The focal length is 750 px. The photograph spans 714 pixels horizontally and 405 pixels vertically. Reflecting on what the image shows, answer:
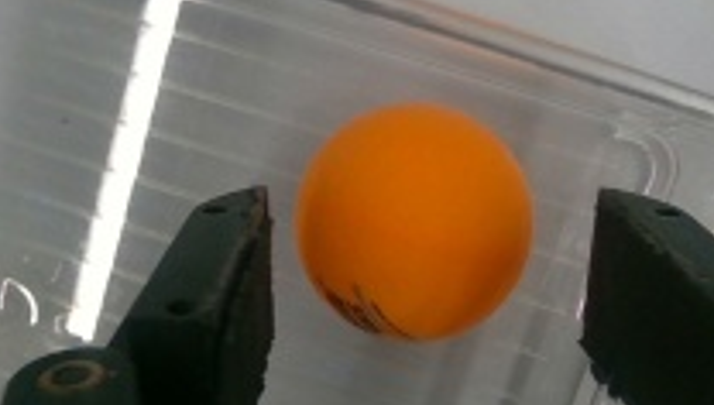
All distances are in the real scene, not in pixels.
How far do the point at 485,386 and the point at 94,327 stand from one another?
89 millimetres

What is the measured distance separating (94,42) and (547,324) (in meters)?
0.114

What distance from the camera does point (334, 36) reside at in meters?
0.153

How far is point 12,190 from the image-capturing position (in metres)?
0.167

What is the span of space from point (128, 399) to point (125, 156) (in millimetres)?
109

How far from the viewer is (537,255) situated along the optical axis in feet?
0.513

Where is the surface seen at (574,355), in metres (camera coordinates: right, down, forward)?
(0.047, 0.033, 0.160)

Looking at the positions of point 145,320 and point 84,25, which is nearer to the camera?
point 145,320

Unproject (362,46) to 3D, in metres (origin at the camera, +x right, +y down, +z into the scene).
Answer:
(0.001, -0.032, 0.153)

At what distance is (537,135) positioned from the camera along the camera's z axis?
15.2 cm

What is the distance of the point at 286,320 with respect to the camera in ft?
0.543

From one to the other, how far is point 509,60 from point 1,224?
0.118 m

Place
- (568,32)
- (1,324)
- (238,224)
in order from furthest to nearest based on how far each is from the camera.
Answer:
1. (1,324)
2. (568,32)
3. (238,224)

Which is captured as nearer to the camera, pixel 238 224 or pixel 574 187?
pixel 238 224

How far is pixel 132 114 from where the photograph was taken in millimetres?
161

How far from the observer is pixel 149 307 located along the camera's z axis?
72 millimetres

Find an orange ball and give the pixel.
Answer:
(417, 217)

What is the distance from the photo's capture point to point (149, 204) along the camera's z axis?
16.4 cm
